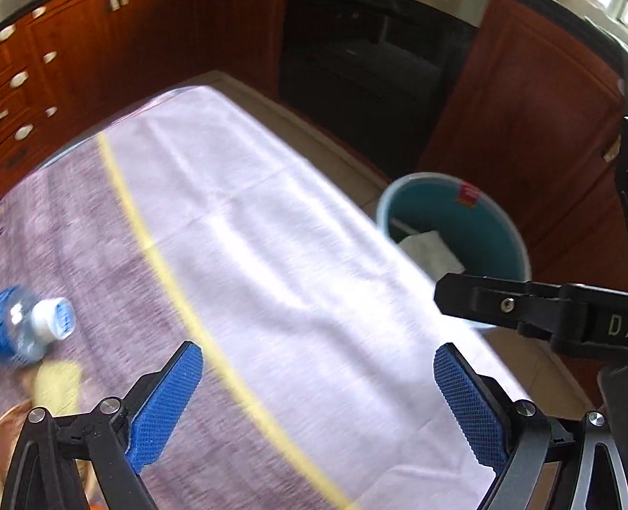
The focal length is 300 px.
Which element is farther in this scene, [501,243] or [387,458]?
[501,243]

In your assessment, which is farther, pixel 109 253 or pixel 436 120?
pixel 436 120

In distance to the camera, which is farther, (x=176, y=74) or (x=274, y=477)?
(x=176, y=74)

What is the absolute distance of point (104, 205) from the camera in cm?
24.5

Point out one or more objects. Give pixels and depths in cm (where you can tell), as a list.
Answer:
- small plastic bottle (23, 324)
- cloth-covered table (277, 266): 23.0 cm

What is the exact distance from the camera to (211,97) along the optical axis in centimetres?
35.5

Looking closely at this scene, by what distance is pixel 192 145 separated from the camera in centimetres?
29.6

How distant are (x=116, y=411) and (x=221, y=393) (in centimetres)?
12.5

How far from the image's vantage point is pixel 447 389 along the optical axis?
94 mm

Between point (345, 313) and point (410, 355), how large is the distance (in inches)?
2.32

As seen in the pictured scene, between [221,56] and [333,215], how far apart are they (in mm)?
1306

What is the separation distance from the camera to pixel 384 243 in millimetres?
253

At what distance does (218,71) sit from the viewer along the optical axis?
46.44 inches

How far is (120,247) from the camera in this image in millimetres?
221

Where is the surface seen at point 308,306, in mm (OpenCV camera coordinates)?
(-4, 38, 215)

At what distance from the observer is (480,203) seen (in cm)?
39.1

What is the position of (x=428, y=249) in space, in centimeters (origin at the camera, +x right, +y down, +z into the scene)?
(17.6, -0.9, 43.3)

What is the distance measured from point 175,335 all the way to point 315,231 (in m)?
0.141
